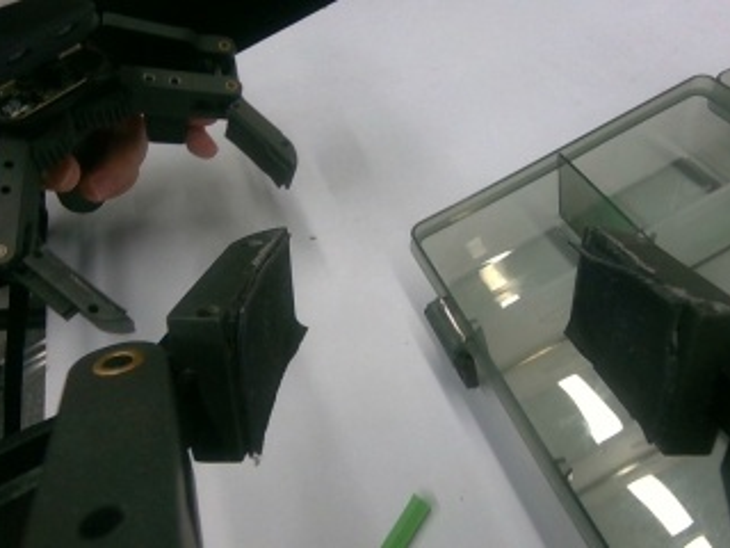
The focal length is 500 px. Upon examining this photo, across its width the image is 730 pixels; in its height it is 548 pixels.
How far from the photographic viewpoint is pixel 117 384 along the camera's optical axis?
68 millimetres

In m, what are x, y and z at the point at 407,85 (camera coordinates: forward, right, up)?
(0.305, 0.026, 0.117)

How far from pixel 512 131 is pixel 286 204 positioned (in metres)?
0.128

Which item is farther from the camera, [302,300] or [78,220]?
[78,220]

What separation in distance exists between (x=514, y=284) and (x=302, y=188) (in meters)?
0.137

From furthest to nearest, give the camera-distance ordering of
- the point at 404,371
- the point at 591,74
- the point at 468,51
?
the point at 468,51
the point at 591,74
the point at 404,371

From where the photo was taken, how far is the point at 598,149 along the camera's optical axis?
188 millimetres

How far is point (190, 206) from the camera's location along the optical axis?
12.22 inches

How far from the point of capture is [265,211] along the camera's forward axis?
284mm

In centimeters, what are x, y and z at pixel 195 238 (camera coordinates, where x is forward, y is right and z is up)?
(29.2, -9.7, 2.0)

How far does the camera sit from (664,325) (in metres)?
0.072

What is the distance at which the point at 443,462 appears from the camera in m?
0.174

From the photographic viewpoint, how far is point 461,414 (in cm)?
18.1

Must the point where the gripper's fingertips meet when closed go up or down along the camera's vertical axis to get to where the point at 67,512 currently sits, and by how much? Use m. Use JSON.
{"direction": "down", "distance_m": 0.017}

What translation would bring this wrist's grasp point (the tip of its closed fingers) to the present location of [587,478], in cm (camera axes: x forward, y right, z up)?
(4.4, 5.6, -6.0)

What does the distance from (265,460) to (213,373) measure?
5.51 inches

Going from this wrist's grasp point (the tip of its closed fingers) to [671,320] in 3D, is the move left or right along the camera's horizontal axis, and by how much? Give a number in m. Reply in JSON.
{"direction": "right", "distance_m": 0.029}

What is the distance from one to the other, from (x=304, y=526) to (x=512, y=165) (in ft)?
0.601

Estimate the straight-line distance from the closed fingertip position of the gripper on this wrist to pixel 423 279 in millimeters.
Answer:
110

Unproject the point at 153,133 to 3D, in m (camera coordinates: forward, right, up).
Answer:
(0.231, -0.095, 0.064)

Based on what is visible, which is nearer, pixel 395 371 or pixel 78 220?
pixel 395 371

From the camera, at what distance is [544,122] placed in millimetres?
250

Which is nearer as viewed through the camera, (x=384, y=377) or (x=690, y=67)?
(x=384, y=377)

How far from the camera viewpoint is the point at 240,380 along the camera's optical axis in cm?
7.5

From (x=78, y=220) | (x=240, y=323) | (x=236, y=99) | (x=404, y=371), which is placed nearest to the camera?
(x=240, y=323)

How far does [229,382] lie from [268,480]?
137 millimetres

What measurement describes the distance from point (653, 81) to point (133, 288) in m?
0.298
